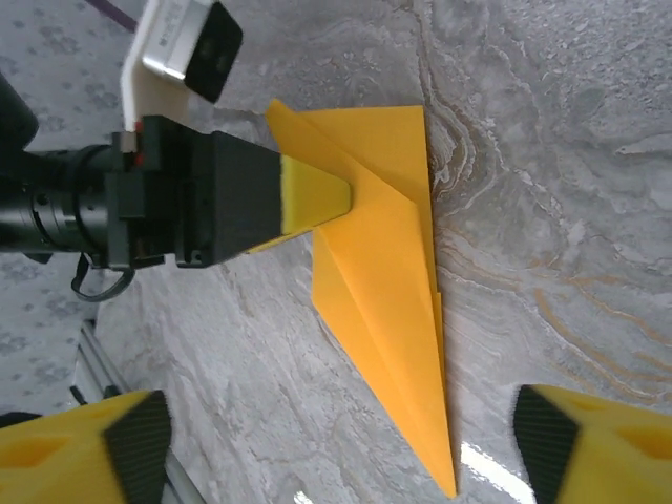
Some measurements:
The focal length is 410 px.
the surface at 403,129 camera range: 22 centimeters
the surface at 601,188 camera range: 15 centimeters
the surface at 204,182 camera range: 19 centimeters
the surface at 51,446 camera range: 7 centimeters
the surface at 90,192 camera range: 20 centimeters
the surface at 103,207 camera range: 19 centimeters
